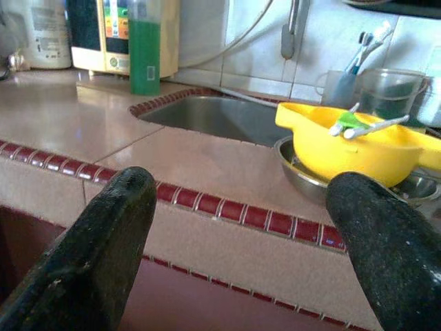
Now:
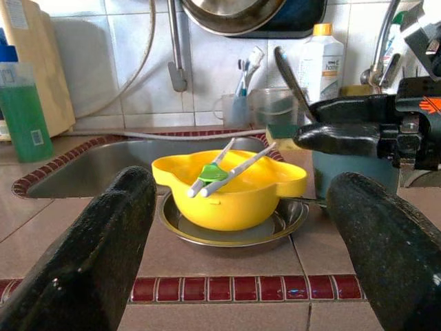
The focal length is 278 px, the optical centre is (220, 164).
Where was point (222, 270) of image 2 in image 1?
hidden
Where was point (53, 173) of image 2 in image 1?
[158, 108]
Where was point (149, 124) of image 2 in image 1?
[244, 86]
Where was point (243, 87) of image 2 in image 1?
[357, 64]
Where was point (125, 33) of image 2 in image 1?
out of view
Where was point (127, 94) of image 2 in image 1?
[230, 53]
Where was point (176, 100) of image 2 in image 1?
[277, 67]
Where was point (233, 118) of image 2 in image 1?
[335, 97]
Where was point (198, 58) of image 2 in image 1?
[313, 26]
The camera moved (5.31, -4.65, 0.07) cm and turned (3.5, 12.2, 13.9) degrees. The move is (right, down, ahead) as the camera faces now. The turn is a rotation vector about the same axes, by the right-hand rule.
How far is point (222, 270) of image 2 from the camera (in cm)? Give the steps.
Match in image 1: hidden, so can't triangulate
Estimated depth ≈ 23.1 cm
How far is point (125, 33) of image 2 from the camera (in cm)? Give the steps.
Match in image 1: out of view, so can't triangulate
Estimated depth ≈ 67.3 cm
